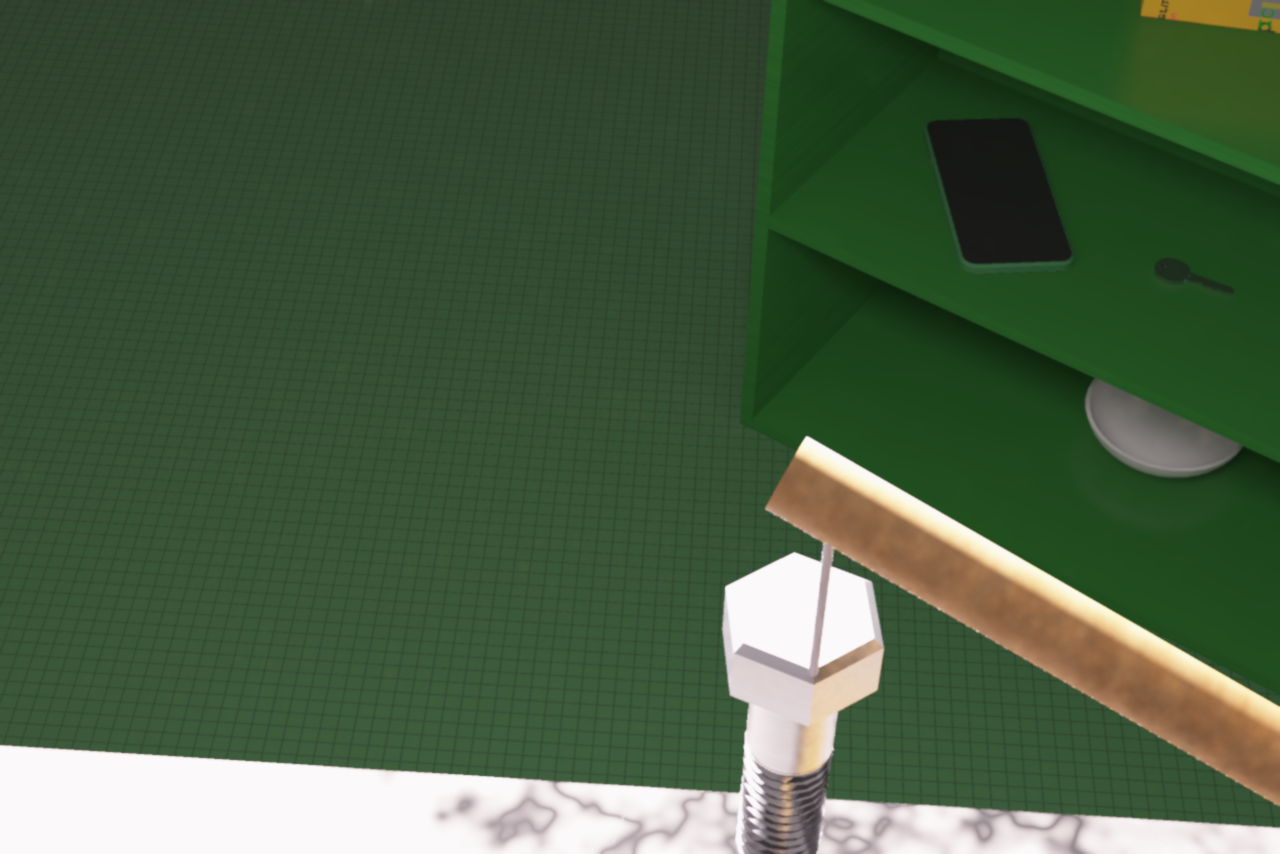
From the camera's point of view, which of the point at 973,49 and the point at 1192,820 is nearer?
the point at 973,49

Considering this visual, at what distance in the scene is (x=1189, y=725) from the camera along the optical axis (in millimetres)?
311

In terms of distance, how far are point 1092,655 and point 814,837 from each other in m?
0.103

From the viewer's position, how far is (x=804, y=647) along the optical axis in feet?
1.164

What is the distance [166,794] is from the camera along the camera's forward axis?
0.586 metres

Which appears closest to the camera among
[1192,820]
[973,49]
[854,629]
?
[854,629]

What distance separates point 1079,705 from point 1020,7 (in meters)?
0.447

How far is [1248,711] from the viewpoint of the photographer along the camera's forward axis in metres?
0.311

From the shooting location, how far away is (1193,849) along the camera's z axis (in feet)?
1.904

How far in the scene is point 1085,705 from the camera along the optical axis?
1390 mm

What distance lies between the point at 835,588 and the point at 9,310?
4.510ft

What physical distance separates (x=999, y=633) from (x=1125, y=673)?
19 mm

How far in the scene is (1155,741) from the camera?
1.370 metres

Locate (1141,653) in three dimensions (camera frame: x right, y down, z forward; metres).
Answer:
(0.073, 0.033, 0.313)

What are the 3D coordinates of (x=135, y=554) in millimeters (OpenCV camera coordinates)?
(-342, 86, 1464)

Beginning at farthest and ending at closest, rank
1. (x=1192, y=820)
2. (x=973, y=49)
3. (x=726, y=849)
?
(x=1192, y=820) > (x=973, y=49) > (x=726, y=849)

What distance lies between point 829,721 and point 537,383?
122.5 centimetres

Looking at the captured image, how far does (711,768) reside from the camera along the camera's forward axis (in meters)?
1.348

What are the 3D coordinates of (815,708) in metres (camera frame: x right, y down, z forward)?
(0.029, 0.046, 0.356)

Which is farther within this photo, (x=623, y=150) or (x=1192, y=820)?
(x=623, y=150)

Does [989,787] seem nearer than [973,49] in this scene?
No

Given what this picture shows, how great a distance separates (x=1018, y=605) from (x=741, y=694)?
0.211 feet

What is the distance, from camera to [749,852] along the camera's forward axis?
1.316ft
